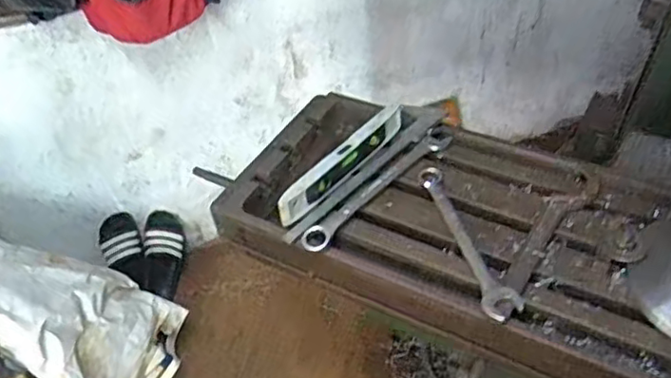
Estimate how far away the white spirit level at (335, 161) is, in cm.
78.3
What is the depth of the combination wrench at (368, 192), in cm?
77.0
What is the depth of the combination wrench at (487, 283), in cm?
70.1
